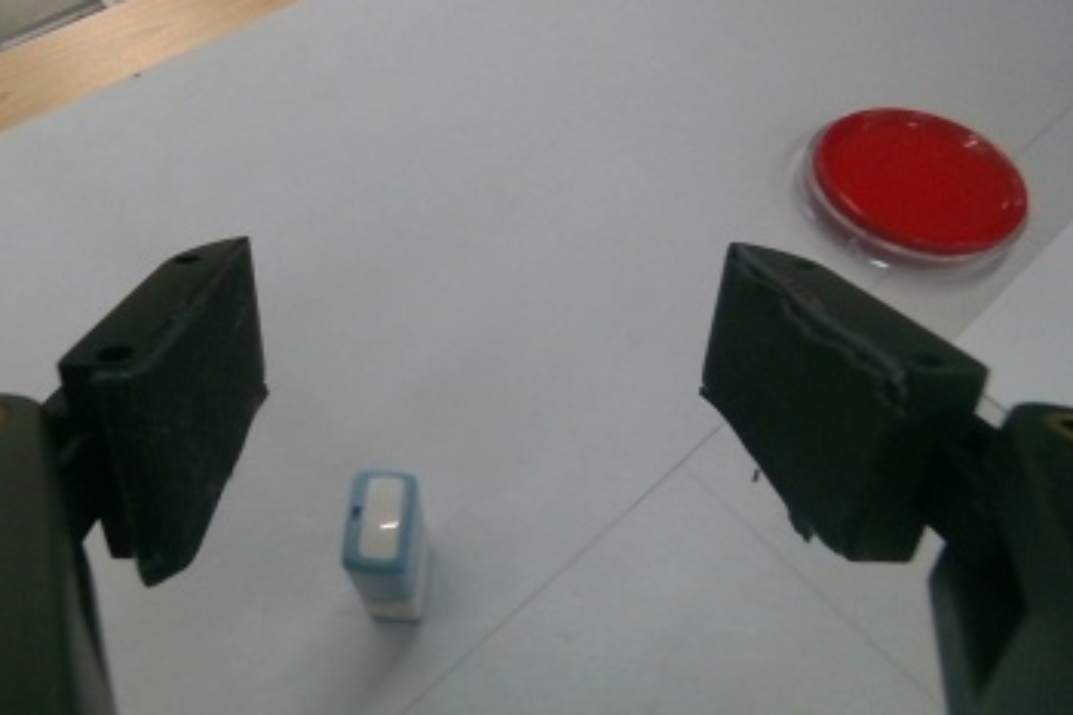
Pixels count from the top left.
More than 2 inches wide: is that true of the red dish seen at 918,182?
Yes

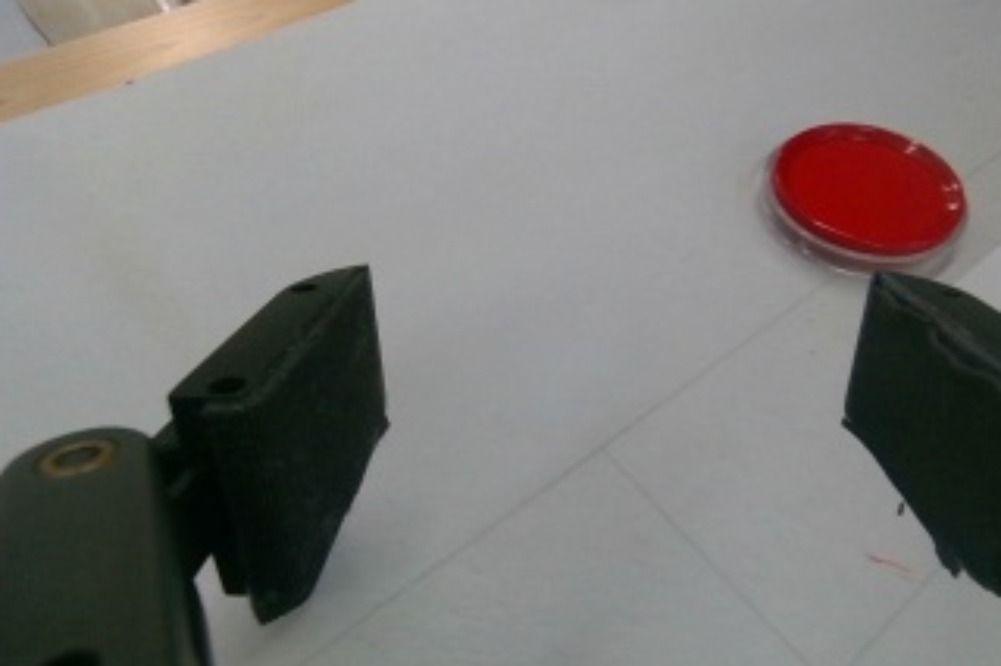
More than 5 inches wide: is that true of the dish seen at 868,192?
No

